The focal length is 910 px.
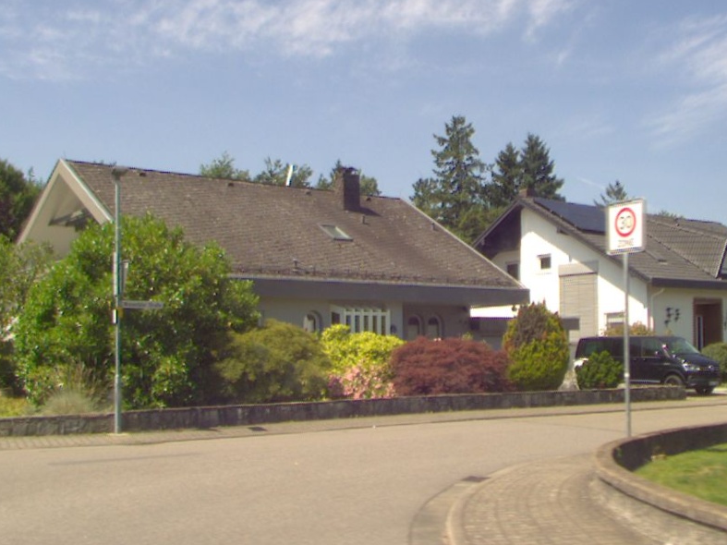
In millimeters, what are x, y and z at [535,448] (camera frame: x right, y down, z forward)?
(2805, 2746, 14504)

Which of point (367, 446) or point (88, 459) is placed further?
point (367, 446)

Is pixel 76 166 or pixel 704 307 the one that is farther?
pixel 704 307

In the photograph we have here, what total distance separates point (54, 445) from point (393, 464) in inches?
285

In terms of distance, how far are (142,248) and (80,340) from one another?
296cm

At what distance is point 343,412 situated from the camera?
20694 mm

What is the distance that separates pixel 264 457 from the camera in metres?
13.3

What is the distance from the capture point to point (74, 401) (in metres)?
19.2

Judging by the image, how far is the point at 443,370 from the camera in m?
23.2

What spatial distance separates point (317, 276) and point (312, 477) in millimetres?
15758

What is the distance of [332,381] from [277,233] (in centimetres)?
746

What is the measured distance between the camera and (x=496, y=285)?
102 feet

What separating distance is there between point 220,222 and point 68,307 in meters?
7.99

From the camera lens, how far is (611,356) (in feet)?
92.0

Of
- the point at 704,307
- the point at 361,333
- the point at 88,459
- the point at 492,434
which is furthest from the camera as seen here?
the point at 704,307

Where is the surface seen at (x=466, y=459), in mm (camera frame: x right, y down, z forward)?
(1509, 2624, 13031)

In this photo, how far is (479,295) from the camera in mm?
30184

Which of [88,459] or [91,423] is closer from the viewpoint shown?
[88,459]

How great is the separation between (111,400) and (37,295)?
4031mm

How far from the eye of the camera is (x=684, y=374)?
1122 inches

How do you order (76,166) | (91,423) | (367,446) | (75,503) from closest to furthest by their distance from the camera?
(75,503) → (367,446) → (91,423) → (76,166)

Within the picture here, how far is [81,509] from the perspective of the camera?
8.76 metres

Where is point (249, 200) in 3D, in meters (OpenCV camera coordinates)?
(-3.84, -2.32, 31.25)
